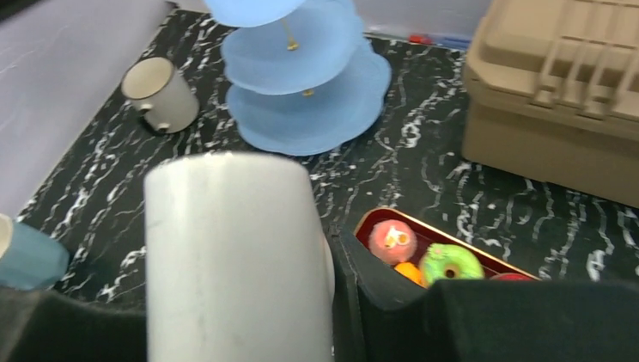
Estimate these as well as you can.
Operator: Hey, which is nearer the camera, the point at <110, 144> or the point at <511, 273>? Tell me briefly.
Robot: The point at <511, 273>, I think.
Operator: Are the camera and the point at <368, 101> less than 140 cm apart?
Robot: Yep
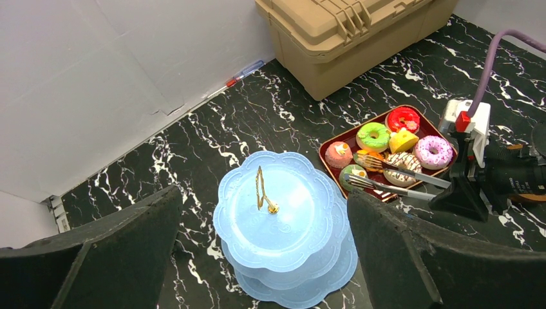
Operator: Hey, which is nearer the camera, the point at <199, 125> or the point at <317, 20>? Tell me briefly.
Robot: The point at <317, 20>, I think.
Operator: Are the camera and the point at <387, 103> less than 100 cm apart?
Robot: Yep
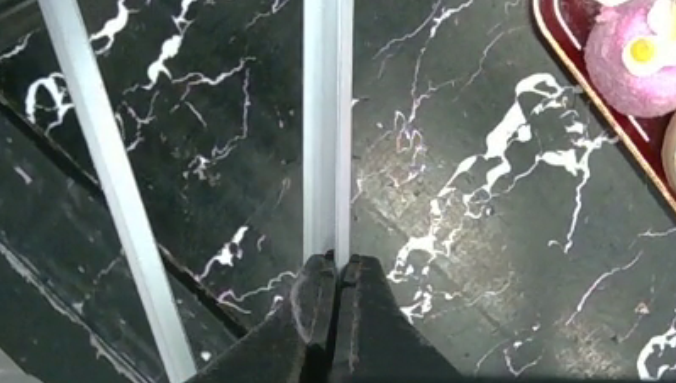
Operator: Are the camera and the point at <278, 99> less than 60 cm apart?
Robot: Yep
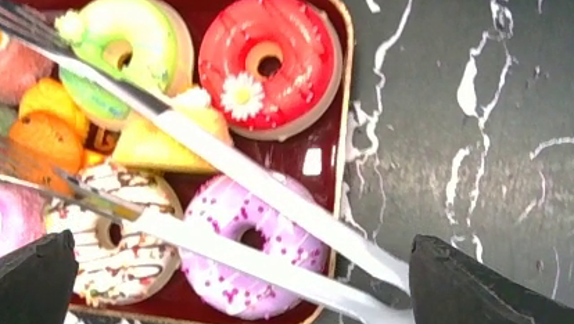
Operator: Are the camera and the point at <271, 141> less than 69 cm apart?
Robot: Yep
